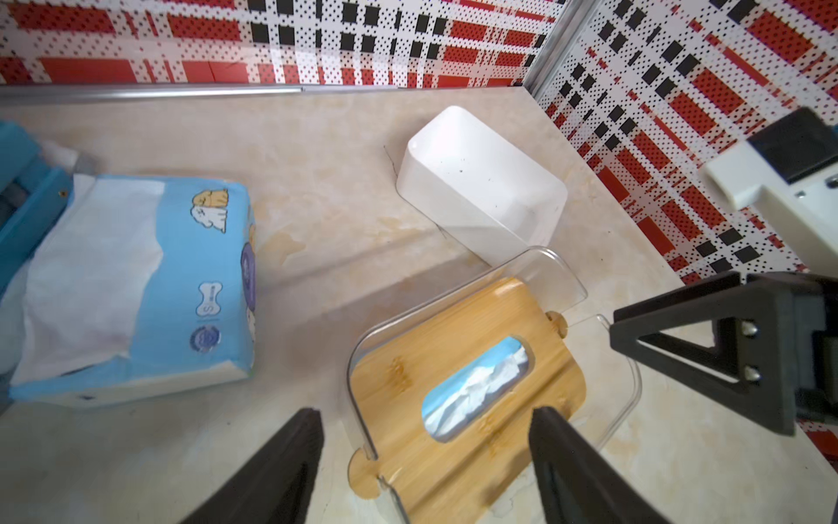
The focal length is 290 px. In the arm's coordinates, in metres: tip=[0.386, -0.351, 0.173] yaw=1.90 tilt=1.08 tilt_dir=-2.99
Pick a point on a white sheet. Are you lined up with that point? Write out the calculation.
White sheet: pixel (97, 257)
Going straight down, the gripper lands at: (373, 443)
Error right in the picture ≈ -0.174 m
Error up in the picture ≈ 0.088 m
Picture right, in the arm's axes = (cos(yaw), sin(yaw)) = (cos(1.90), sin(1.90)) = (-0.323, 0.946)
Picture up, in the arm's axes = (-sin(yaw), cos(yaw)) = (-0.946, -0.323)
Move = error right · picture right + error up · picture up = -0.174 · (-0.323, 0.946) + 0.088 · (-0.946, -0.323) = (-0.027, -0.193) m
New position = tip + move = (0.386, -0.351) + (-0.027, -0.193) = (0.359, -0.544) m
Distance to move = √((-0.027)² + (-0.193)²) = 0.195 m
Lined up (within 0.02 m)? 0.195 ≥ 0.02, so no
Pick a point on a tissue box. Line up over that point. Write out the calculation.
Tissue box: pixel (190, 348)
Going straight down, the gripper lands at: (373, 443)
Error right in the picture ≈ -0.110 m
Error up in the picture ≈ 0.044 m
Picture right, in the arm's axes = (cos(yaw), sin(yaw)) = (cos(1.90), sin(1.90)) = (-0.323, 0.946)
Picture up, in the arm's axes = (-sin(yaw), cos(yaw)) = (-0.946, -0.323)
Move = error right · picture right + error up · picture up = -0.110 · (-0.323, 0.946) + 0.044 · (-0.946, -0.323) = (-0.006, -0.118) m
New position = tip + move = (0.386, -0.351) + (-0.006, -0.118) = (0.380, -0.469) m
Distance to move = √((-0.006)² + (-0.118)²) = 0.118 m
Lined up already (within 0.02 m)? 0.118 ≥ 0.02, so no
